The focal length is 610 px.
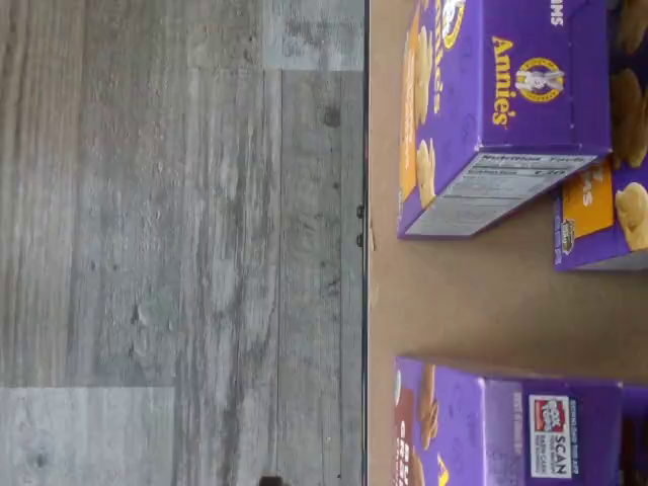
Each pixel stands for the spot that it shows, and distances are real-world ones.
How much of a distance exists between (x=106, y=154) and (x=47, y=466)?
0.768 ft

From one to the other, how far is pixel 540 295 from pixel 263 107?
0.252 meters

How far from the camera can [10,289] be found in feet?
1.504

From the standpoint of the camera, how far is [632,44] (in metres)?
0.309

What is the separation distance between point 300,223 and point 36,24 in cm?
26.2

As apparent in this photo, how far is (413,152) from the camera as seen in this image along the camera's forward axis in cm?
33.3

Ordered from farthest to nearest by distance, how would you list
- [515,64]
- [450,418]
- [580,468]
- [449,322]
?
[449,322], [450,418], [515,64], [580,468]

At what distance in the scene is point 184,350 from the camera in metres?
0.457

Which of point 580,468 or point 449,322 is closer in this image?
point 580,468

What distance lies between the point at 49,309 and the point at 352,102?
0.920ft

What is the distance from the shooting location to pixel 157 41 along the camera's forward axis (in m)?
0.488

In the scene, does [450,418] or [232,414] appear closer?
[450,418]

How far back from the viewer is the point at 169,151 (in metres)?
0.476

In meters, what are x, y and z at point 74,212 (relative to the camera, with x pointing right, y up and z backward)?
(-0.197, 0.032, -0.468)

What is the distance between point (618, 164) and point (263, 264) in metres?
0.256

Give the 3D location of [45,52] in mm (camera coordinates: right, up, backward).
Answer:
(-226, 159, -484)

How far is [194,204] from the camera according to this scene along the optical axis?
472 millimetres

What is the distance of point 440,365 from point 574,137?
110 mm

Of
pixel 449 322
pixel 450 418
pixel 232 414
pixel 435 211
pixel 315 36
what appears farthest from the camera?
pixel 315 36

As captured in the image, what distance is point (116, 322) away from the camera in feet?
1.501

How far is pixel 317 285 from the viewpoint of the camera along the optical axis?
46.7 cm

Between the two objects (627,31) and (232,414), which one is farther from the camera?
(232,414)

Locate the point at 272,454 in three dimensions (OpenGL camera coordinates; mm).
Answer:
(-44, -147, -450)
